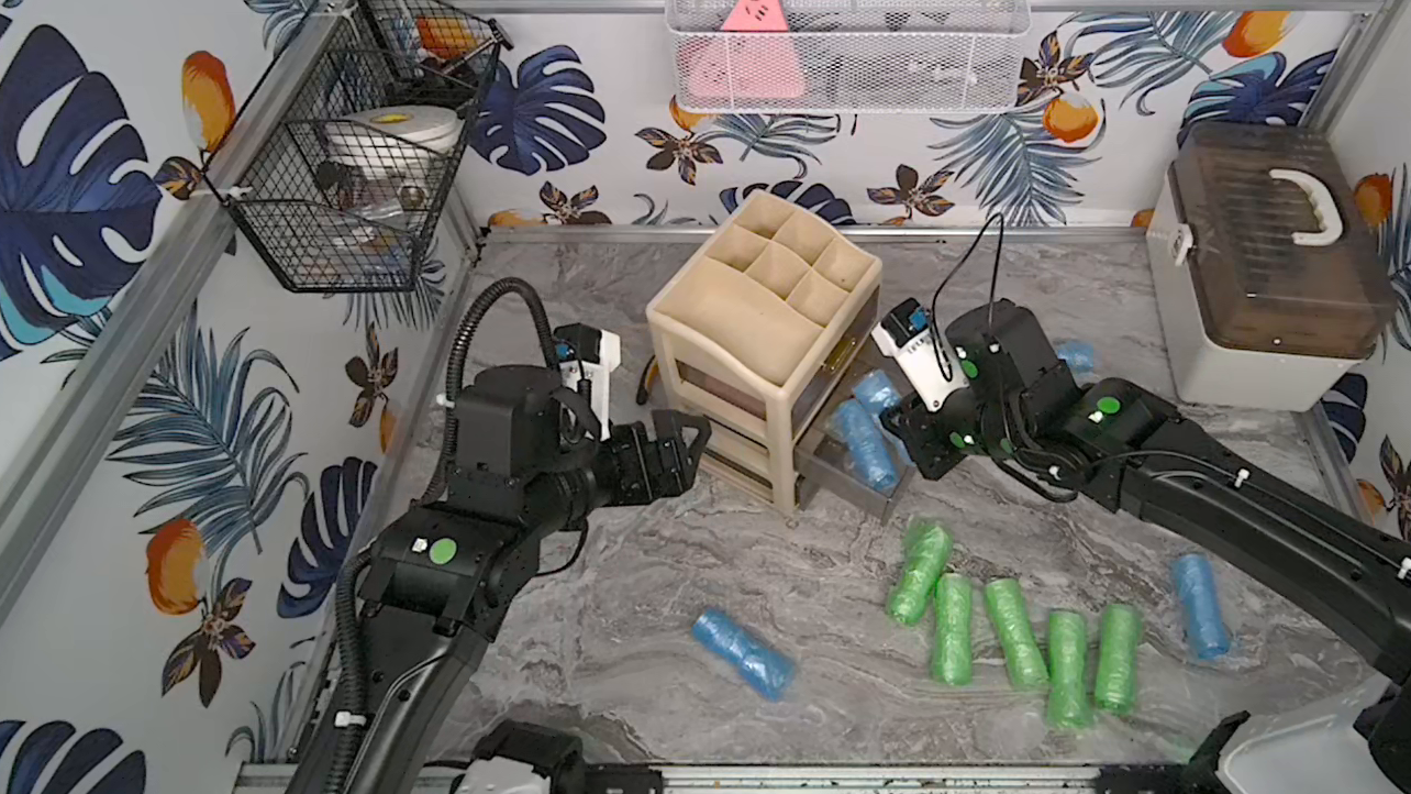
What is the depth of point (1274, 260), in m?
1.009
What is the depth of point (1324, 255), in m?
0.963
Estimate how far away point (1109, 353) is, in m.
1.099
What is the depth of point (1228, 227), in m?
1.012
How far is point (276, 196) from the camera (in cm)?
77.3
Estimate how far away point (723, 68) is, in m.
0.900
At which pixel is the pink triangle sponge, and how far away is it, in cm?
(746, 61), 89.1 cm
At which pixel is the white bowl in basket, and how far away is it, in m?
(398, 142), 0.807 m
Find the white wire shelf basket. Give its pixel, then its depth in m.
(785, 42), 0.934 m
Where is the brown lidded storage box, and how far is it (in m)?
(1268, 252), 1.006 m
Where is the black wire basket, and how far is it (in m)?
(342, 166), 0.819 m
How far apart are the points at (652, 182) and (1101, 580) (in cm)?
81.5
